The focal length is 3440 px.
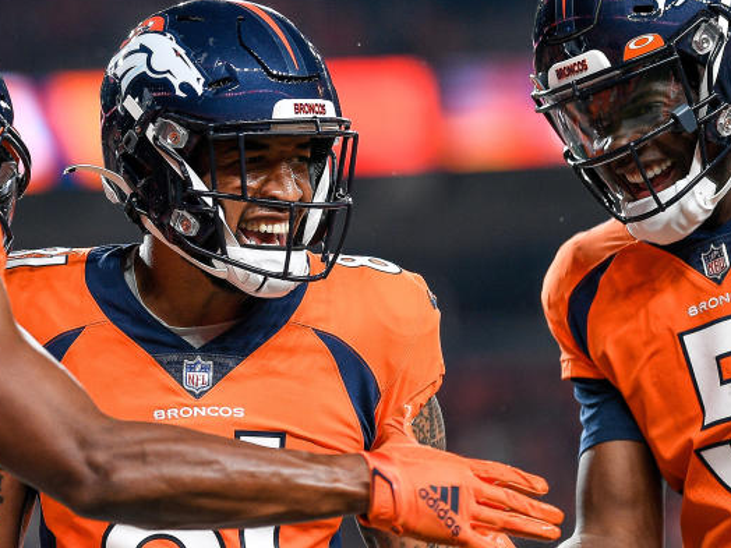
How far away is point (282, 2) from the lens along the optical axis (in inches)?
1353

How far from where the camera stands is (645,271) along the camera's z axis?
6.69 metres

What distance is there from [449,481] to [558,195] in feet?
83.9

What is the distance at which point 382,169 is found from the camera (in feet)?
96.4

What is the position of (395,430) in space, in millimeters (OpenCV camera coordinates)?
(56, 289, 6382)

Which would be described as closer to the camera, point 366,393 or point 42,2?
point 366,393

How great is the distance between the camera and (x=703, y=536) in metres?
6.48

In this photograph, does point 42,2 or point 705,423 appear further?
point 42,2

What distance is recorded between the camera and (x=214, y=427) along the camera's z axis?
6.23 metres

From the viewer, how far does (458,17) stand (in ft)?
107

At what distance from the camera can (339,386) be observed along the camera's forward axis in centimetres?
641

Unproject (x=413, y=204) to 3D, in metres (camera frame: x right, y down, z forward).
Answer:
(0.44, -0.64, 31.43)

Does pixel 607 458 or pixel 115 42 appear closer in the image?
pixel 607 458

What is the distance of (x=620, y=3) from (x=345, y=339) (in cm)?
82

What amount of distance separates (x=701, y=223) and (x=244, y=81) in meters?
0.91

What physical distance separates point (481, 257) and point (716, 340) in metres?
26.6

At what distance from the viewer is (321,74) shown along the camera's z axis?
21.7 feet

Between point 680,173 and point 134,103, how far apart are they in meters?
1.06

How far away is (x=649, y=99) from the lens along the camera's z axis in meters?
6.54

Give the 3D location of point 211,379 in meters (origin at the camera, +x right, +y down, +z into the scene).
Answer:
(-0.28, 0.20, 6.35)

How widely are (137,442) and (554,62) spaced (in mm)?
1884
